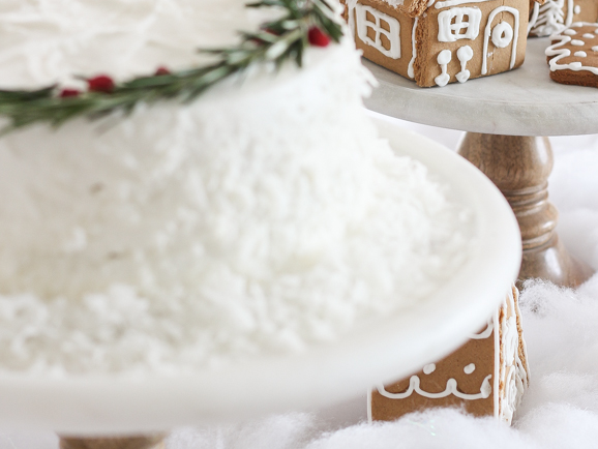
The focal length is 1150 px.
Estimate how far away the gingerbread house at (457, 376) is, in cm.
76.6
